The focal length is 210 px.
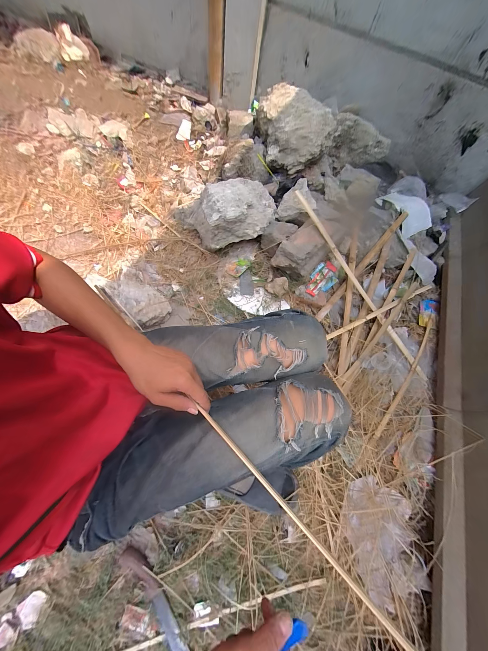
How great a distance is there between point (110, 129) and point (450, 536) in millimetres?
2042

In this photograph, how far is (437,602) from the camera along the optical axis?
56.6 centimetres

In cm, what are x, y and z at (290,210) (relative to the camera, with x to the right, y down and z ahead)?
(20.4, -50.6, 92.7)

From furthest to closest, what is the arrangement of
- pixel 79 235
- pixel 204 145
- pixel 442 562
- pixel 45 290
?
pixel 204 145 > pixel 79 235 > pixel 442 562 > pixel 45 290

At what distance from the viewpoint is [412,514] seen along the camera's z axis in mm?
678

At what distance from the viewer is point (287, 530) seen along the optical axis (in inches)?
24.56

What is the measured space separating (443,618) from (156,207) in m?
1.64

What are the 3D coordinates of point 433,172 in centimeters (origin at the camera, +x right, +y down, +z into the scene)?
(102.5, -83.0, 114.2)

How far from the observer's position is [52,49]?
42.62 inches

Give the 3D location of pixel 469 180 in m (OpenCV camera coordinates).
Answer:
(1.183, -0.759, 1.107)

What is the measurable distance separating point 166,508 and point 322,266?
0.96 meters

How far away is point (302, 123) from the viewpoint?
3.030ft

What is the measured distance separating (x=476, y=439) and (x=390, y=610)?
525mm

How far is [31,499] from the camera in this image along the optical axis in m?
0.23

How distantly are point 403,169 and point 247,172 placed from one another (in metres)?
0.90

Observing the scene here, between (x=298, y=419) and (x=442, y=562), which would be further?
(x=442, y=562)

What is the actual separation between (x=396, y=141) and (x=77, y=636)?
7.069 ft

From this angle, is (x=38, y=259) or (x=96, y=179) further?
(x=96, y=179)

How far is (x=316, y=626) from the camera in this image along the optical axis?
558mm

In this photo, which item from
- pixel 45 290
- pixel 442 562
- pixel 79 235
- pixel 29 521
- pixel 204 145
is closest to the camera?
pixel 29 521

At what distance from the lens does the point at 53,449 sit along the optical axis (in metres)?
0.26

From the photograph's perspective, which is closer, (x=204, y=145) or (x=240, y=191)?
(x=240, y=191)

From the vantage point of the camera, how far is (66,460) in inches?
10.68
